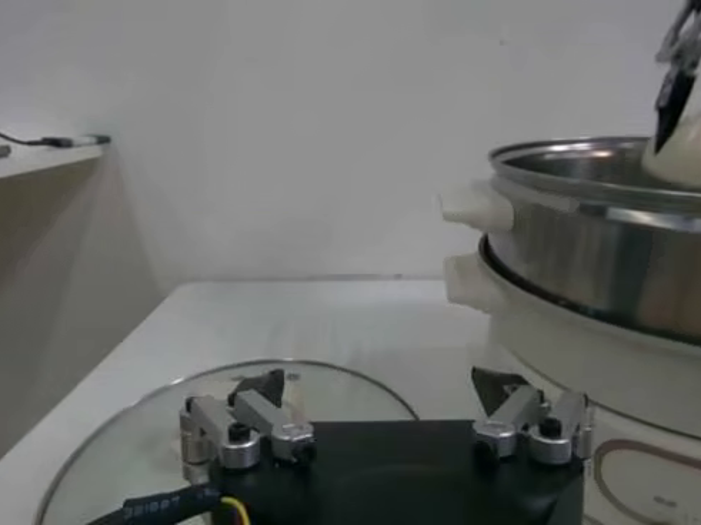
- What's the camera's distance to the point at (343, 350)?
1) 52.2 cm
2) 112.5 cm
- 1
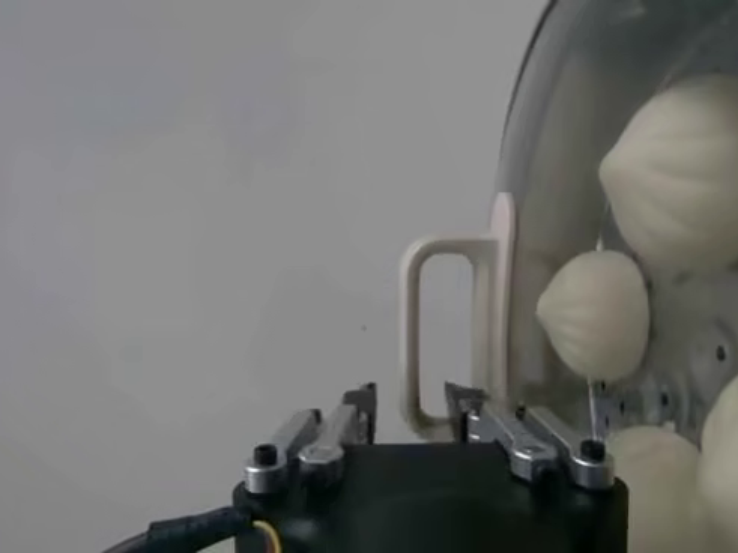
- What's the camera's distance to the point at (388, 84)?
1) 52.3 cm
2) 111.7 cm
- 1
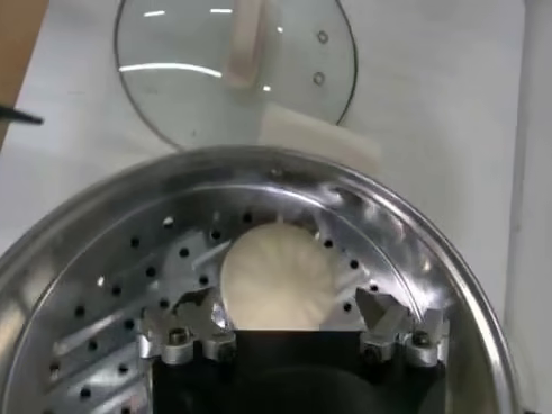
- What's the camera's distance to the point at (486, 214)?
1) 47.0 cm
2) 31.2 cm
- 1
